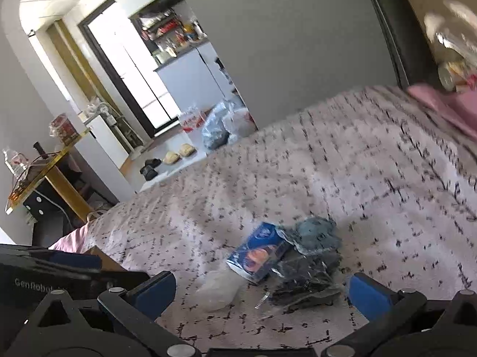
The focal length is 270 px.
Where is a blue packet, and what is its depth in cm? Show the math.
Position in the image: (253, 259)
Endpoints: (238, 274), (277, 234)
Apparent span = sqrt((277 - 238)^2 + (274 - 234)^2) = 56 px
True span ≈ 6.4 cm
Distance from the camera = focal length * true span / apparent span = 270 * 6.4 / 56 = 30.9 cm
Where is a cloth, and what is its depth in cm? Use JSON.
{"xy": [428, 220], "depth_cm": 24.1}
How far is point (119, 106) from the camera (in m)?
2.891
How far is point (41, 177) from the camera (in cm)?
73.5
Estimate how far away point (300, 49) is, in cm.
127.5
